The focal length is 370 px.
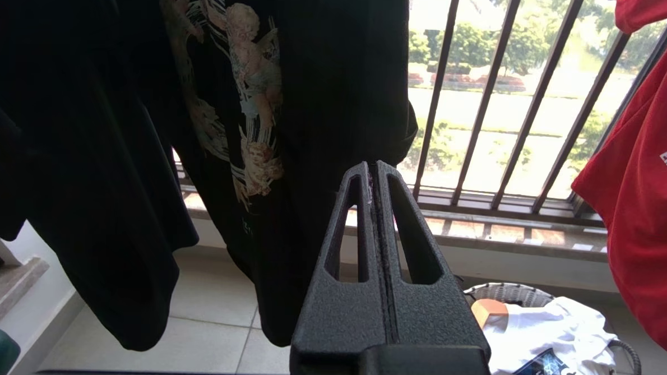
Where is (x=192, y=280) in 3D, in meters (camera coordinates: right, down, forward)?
(-0.549, 0.361, 1.408)

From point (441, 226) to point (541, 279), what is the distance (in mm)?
437

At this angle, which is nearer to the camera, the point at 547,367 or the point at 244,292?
the point at 547,367

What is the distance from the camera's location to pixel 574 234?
1190 millimetres

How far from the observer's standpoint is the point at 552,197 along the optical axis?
1223 mm

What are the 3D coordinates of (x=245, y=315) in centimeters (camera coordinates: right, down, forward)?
(-32.0, 46.0, 130.2)

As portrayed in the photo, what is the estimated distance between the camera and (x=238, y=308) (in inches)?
51.99

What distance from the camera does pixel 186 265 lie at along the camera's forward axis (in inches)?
57.30

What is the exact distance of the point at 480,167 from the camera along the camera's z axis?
116.1cm

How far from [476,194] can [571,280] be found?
18.41 inches

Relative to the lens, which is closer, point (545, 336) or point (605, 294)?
point (545, 336)

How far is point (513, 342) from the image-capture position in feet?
2.671

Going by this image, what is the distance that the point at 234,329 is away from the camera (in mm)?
1264

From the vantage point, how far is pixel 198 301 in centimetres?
134.4

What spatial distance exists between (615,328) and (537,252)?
417 millimetres

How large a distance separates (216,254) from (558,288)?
4.288 ft
